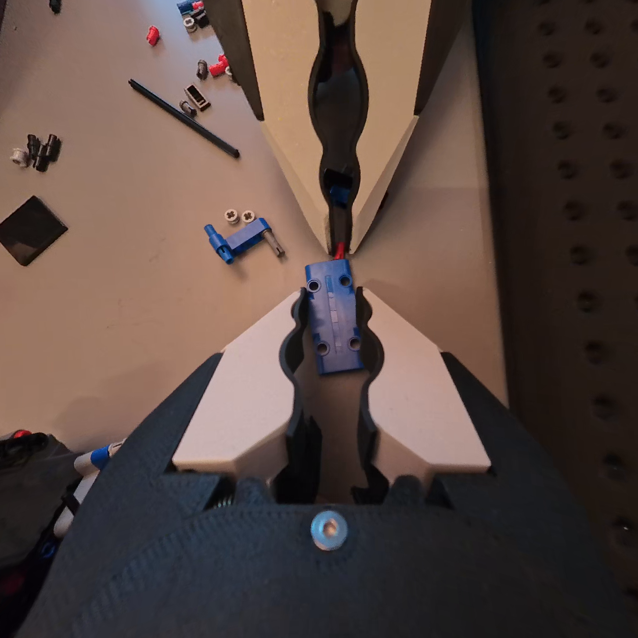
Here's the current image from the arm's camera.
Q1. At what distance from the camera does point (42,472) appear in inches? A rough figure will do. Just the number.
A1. 5

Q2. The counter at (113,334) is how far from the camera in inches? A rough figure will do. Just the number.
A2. 6

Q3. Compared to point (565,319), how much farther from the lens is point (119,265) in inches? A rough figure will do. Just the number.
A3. 2

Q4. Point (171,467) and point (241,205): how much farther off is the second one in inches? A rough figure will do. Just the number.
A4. 4

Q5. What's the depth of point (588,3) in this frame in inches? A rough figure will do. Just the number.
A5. 6

